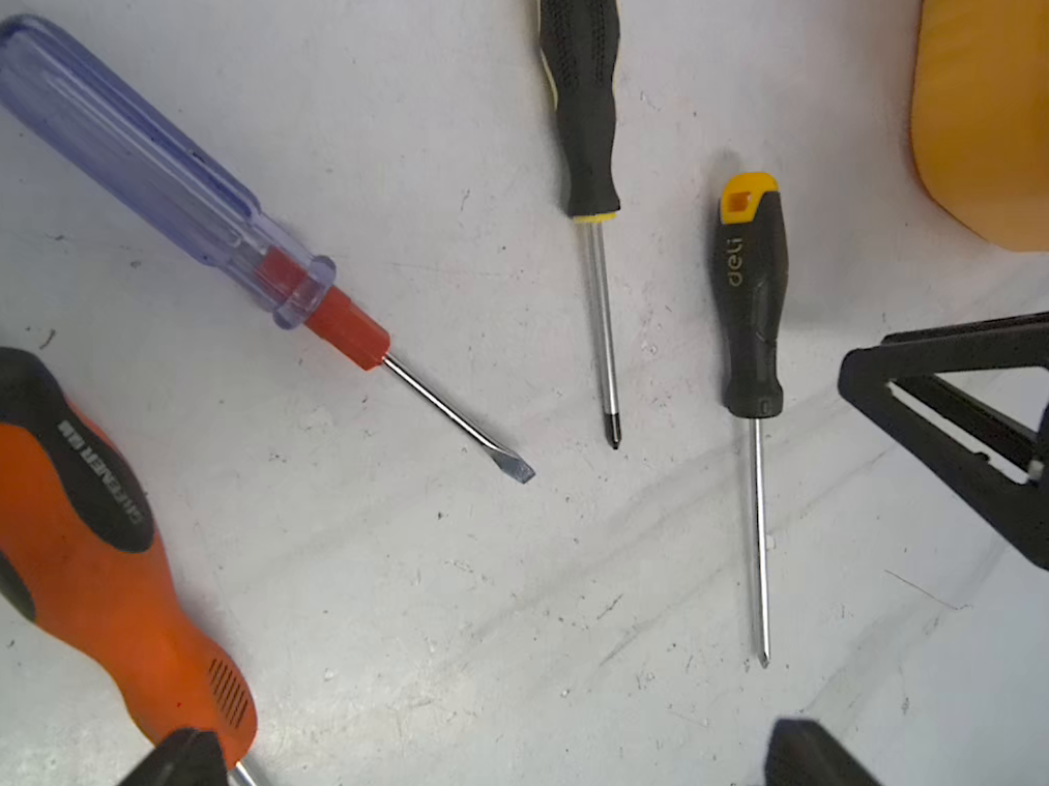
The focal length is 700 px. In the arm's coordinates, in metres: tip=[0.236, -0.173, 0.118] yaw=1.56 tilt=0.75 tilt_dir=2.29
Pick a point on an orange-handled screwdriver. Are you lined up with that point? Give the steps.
Orange-handled screwdriver: at (70, 552)
Spot straight below the gripper: (244, 566)
Gap right in the image ≈ -0.040 m
Gap up in the image ≈ 0.016 m
Image right, in the arm's axes = (cos(yaw), sin(yaw)) = (cos(1.56), sin(1.56)) = (0.011, 1.000)
Image up, in the arm's axes = (-sin(yaw), cos(yaw)) = (-1.000, 0.011)
Move = gap right · image right + gap up · image up = -0.040 · (0.011, 1.000) + 0.016 · (-1.000, 0.011) = (-0.016, -0.040) m
Goal = tip + move = (0.236, -0.173) + (-0.016, -0.040) = (0.220, -0.213) m
Length of the move = √((-0.016)² + (-0.040)²) = 0.043 m
Lined up (within 0.02 m)? 0.043 ≥ 0.02, so no
